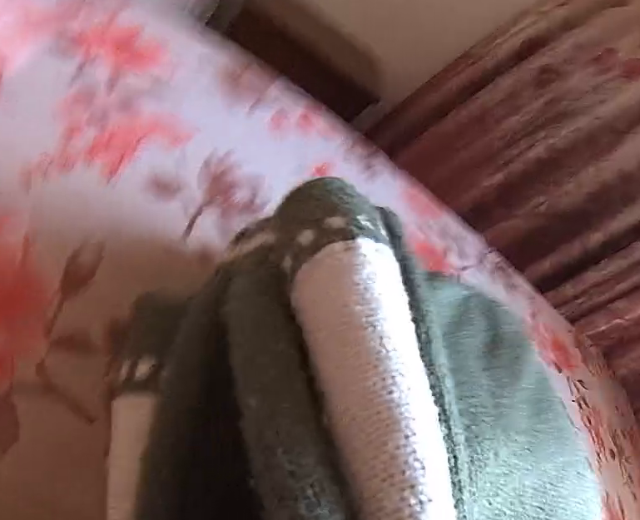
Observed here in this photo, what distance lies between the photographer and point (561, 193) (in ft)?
2.864

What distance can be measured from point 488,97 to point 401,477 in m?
1.373

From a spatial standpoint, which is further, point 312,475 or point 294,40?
point 294,40

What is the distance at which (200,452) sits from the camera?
107 millimetres

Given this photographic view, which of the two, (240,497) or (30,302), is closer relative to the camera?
(240,497)

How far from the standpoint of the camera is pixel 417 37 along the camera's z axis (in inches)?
62.84

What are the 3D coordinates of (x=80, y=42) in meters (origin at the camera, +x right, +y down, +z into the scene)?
(-0.150, -0.144, 0.273)

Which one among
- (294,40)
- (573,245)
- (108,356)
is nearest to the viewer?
(108,356)

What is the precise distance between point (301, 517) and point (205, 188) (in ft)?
0.703

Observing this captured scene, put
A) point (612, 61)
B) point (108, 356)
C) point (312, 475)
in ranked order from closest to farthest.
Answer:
point (312, 475), point (108, 356), point (612, 61)

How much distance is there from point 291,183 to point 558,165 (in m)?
0.782

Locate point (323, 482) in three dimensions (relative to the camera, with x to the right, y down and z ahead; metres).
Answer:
(0.000, 0.039, 0.085)

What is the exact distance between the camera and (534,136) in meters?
1.048

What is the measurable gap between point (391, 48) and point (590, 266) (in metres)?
1.177

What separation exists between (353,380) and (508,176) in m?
1.047

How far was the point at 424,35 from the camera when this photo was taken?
1.583 meters

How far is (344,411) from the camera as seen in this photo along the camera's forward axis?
9.3cm

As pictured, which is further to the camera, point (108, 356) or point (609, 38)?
point (609, 38)

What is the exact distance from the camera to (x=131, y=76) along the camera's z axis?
0.286m

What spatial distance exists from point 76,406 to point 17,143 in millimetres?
127

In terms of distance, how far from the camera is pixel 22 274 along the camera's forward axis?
16.8 centimetres

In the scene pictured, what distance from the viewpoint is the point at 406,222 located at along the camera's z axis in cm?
41.9

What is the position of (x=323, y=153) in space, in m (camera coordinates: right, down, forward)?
(0.001, -0.082, 0.388)
